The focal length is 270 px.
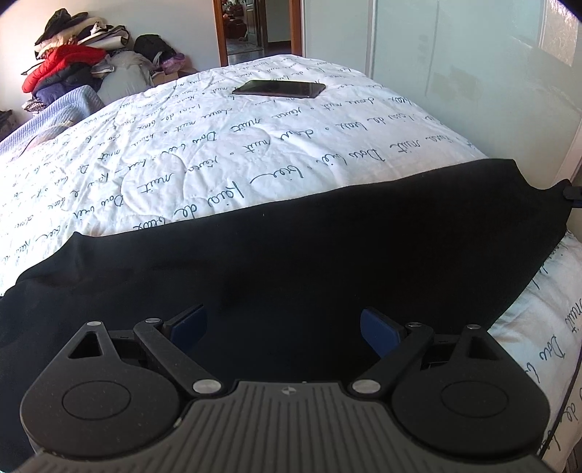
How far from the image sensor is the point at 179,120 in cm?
37.7

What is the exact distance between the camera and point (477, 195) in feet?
0.714

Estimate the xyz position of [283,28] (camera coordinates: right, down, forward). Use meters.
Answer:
(-0.061, -3.105, 3.025)

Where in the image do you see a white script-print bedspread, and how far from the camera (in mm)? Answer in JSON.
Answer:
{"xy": [218, 153], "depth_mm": 299}

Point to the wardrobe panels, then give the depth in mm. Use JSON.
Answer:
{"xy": [454, 72], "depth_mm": 476}

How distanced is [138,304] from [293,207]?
145 mm

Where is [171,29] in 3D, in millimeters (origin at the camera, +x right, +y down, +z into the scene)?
(-1022, -1874, 1668)

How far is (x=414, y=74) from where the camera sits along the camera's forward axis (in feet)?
2.004

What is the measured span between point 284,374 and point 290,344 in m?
0.020

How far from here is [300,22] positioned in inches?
45.56

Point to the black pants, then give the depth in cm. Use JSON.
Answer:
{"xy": [291, 262], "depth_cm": 19.1}

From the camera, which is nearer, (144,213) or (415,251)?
(415,251)

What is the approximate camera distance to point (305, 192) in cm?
24.3

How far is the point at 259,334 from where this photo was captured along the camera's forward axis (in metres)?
0.159

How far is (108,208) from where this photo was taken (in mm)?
257

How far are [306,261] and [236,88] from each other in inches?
16.18

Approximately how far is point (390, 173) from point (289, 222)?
123 mm

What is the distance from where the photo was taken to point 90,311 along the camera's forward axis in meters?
0.167

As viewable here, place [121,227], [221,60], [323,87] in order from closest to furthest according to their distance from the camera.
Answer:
[121,227] → [323,87] → [221,60]

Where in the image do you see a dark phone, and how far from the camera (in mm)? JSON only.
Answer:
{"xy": [279, 89], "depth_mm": 423}

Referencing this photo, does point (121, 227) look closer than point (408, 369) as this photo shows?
No
